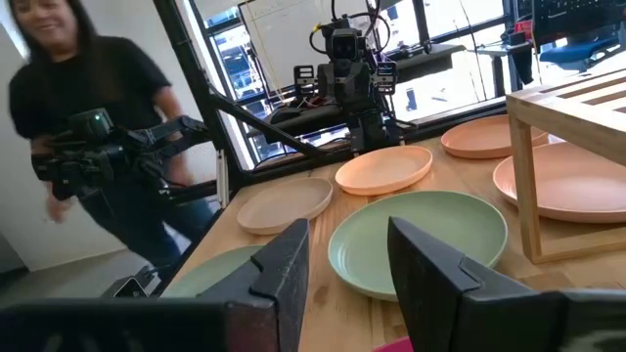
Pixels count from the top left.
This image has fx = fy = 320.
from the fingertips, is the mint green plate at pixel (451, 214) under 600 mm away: yes
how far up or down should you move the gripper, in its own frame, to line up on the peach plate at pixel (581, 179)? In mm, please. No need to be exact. In the gripper frame, the vertical correction needed to align with the peach plate at pixel (581, 179) is 91 mm down.
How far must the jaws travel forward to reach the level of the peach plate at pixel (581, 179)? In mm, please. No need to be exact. The gripper's remaining advance to be level with the peach plate at pixel (581, 179) is 287 mm.
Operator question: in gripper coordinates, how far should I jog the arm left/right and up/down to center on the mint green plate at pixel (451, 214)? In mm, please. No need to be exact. The alignment correction needed for the mint green plate at pixel (451, 214) in the gripper's frame is 157 mm to the right and 132 mm down.
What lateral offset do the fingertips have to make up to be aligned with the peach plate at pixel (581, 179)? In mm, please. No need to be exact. With respect to the gripper tips, the lateral displacement of the peach plate at pixel (581, 179) is 331 mm to the right.
